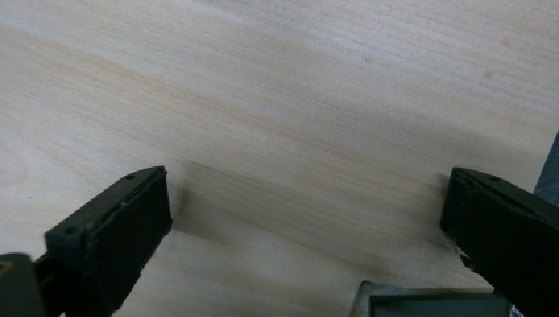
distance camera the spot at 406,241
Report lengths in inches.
About 3.8 inches.

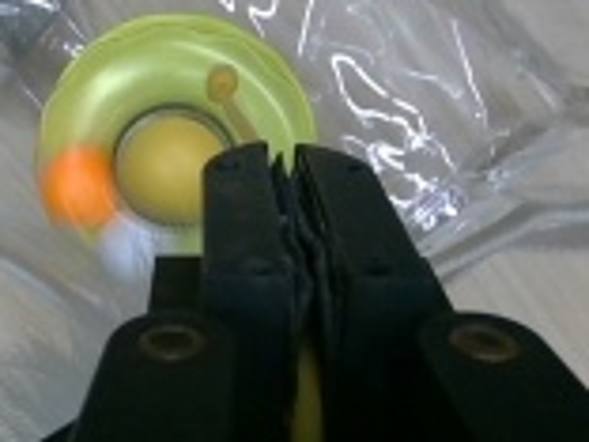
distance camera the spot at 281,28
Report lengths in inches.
About 14.7 inches.

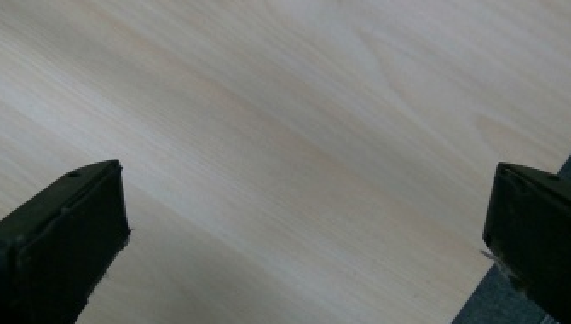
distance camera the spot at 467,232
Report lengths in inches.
About 9.0 inches.

